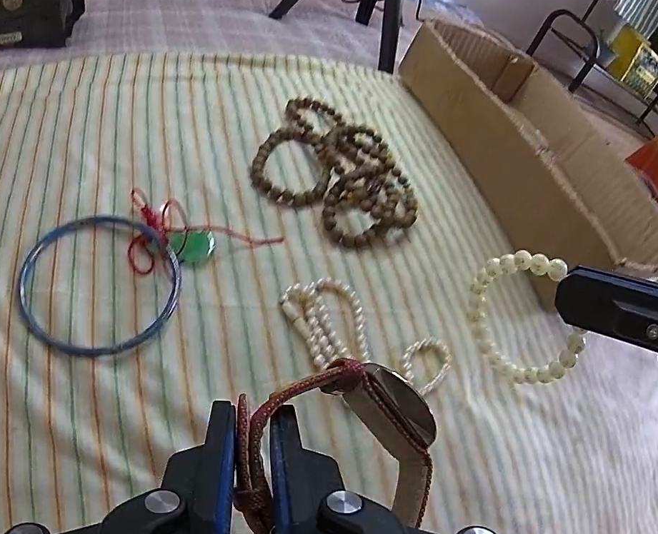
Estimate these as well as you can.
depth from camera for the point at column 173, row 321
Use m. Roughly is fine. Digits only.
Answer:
0.17
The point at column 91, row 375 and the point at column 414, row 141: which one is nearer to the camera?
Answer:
point at column 91, row 375
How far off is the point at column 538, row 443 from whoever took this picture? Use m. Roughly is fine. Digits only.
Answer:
0.21
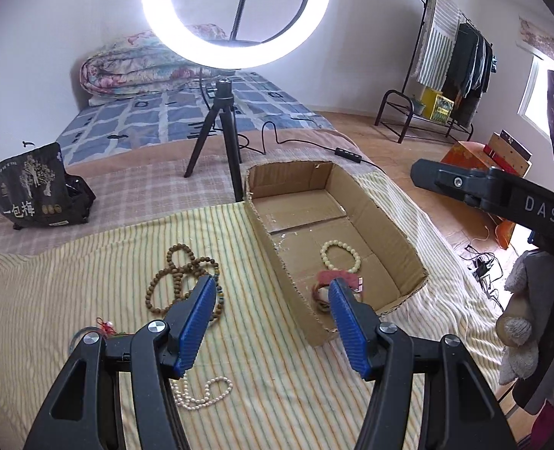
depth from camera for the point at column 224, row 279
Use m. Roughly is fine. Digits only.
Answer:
0.28
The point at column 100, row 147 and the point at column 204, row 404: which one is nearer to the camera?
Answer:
point at column 204, row 404
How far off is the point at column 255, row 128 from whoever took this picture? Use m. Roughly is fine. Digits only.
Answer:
0.62
